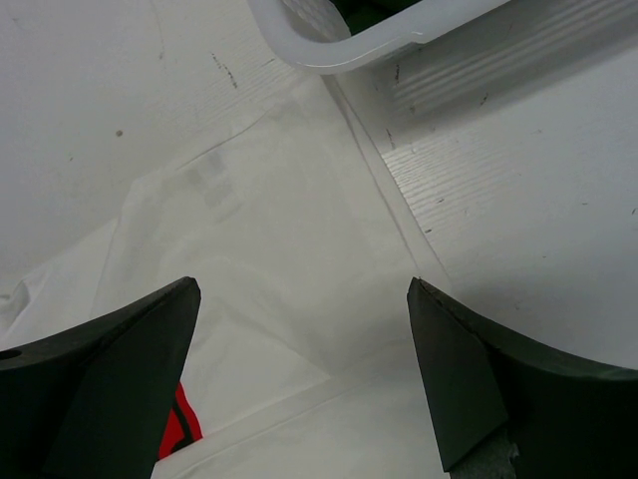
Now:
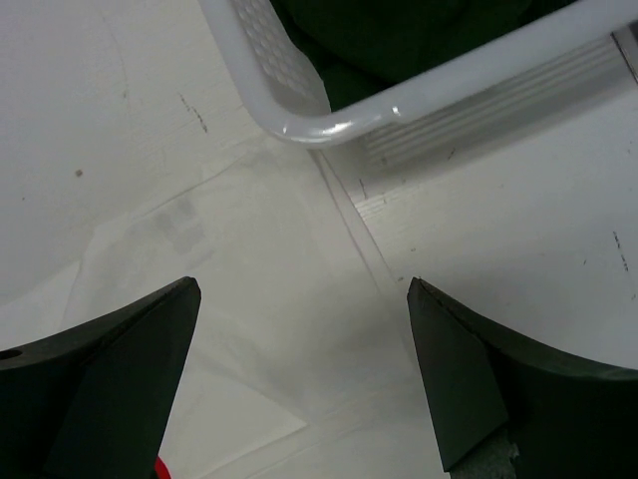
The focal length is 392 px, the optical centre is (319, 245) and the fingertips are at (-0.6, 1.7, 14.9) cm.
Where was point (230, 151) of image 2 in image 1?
[259, 104]
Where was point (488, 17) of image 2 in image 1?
out of view
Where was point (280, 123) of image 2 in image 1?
[296, 51]
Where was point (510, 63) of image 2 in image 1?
out of view
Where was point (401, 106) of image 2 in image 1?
[420, 25]
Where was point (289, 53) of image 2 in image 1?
out of view
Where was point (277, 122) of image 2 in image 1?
[293, 50]
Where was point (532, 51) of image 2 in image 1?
out of view
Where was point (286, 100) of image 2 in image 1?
[304, 32]
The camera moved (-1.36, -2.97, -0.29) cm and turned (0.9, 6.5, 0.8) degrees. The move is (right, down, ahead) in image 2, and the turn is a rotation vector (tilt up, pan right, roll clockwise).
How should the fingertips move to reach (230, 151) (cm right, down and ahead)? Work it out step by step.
Match in image 1: (259, 104)
Lens distortion: small
With the camera's turn undone = (259, 104) rotated by (-0.9, -6.5, -0.8) degrees = (211, 109)
Parallax in y = 109 - 151 = -42 px
Pixels from centre = 109 - 245 = -136 px
Depth = (focal length * move down - pixels from centre * move ahead) / parallax = (392 * (-2.97) - (-136) * (-0.29)) / (-42) = (-1164.24 - 39.44) / (-42) = -1203.68 / (-42) = 28.7 cm
Right of the camera = (x - centre x) * depth / focal length = (230 - 319) * 28.7 / 392 = -6.5 cm
Down from the camera = (y - centre y) * depth / focal length = (151 - 245) * 28.7 / 392 = -6.9 cm
From the fingertips = (right, down, depth) - fingertips = (-6.5, -6.9, 28.7) - (-0.6, 1.7, 14.9) = (-5.9, -8.6, 13.8) cm
Between the fingers? no
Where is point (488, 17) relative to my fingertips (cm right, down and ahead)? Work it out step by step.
Match in image 1: out of view, so can't triangulate
Depth ~ 20.6 cm
Right of the camera ~ 9.1 cm
Down from the camera ~ -12.2 cm
From the fingertips = (right, down, depth) - fingertips = (9.1, -12.2, 20.6) - (-0.6, 1.7, 14.9) = (9.7, -13.9, 5.7) cm
Between the fingers? no
